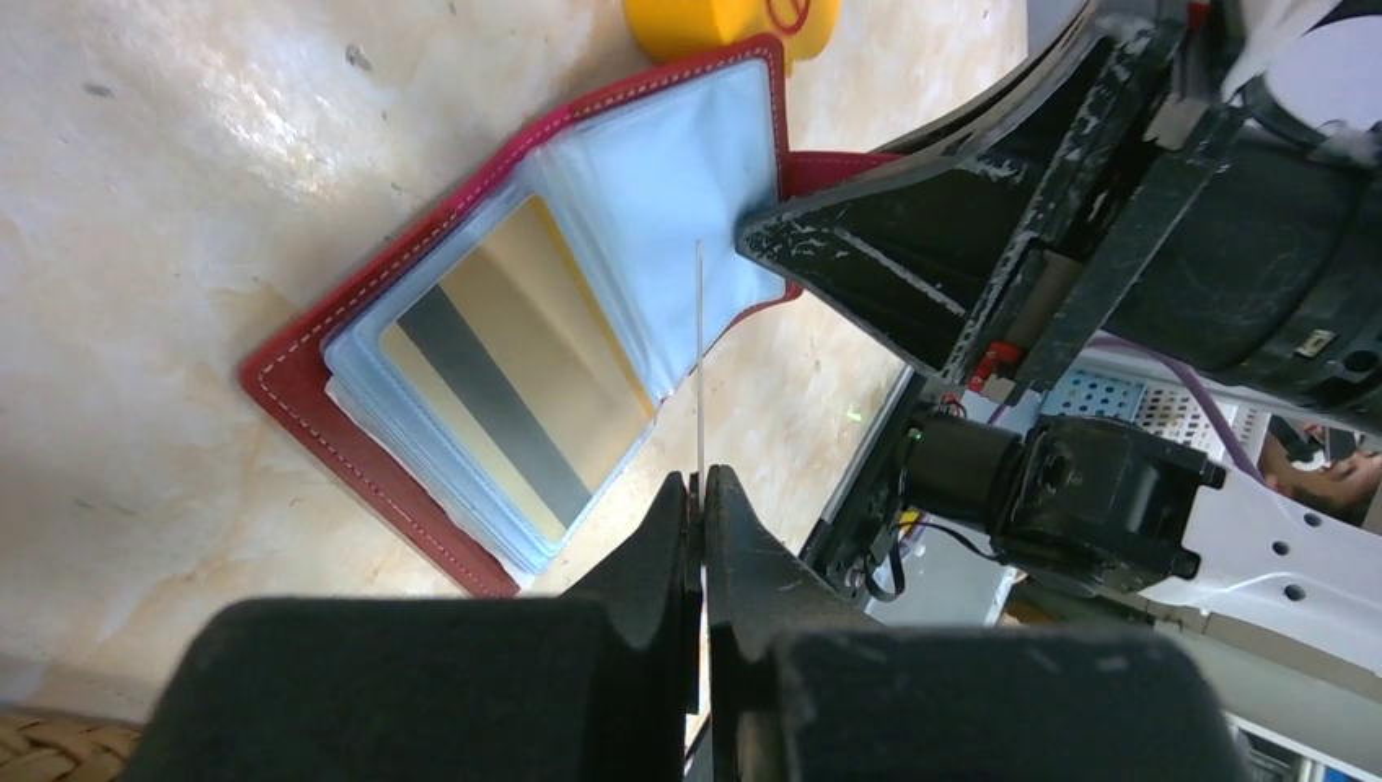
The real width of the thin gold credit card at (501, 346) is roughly 5.4 centimeters.
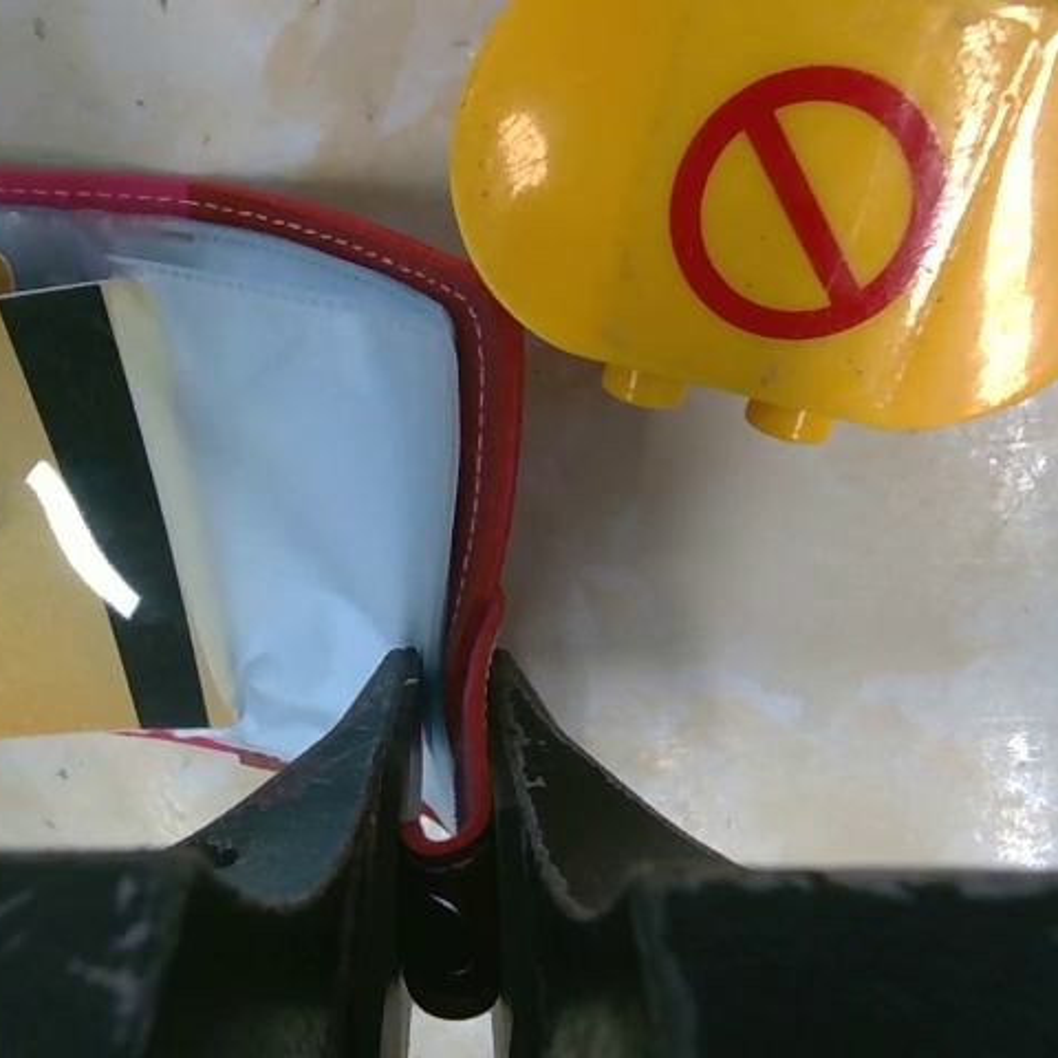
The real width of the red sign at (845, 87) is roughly 2.3 centimeters.
